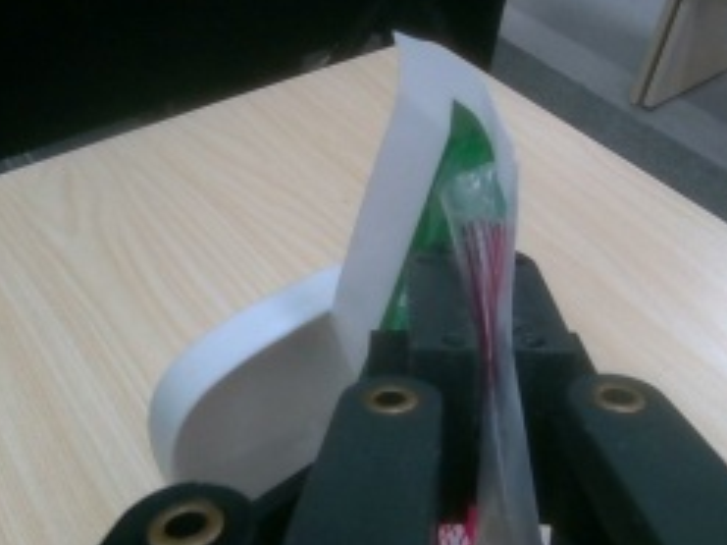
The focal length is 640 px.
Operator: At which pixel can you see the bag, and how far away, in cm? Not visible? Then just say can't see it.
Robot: [472, 231], 9cm
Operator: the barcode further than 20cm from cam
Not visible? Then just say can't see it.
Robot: can't see it
